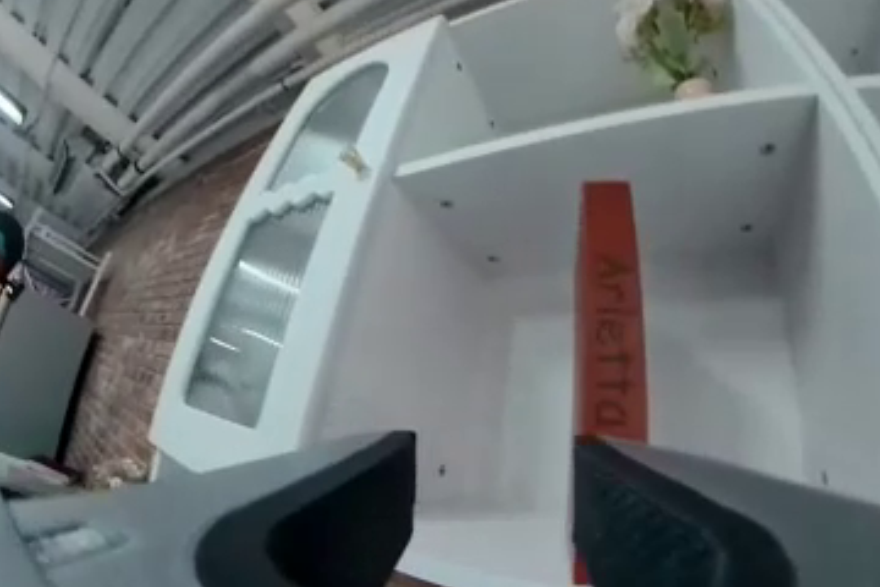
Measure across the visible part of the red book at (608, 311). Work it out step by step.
Real span ≈ 4.4 cm
Opposite edges: (575, 311), (644, 311)
Span in the image = 644 - 575 = 69 px
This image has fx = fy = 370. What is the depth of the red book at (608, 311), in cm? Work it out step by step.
Distance = focal length * real span / span in the image = 370 * 4.4 / 69 = 23.6 cm
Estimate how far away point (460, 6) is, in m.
1.130
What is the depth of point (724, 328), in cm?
39.1
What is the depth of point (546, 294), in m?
0.513
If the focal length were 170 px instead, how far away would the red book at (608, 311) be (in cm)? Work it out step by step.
Distance = focal length * real span / span in the image = 170 * 4.4 / 69 = 10.8 cm
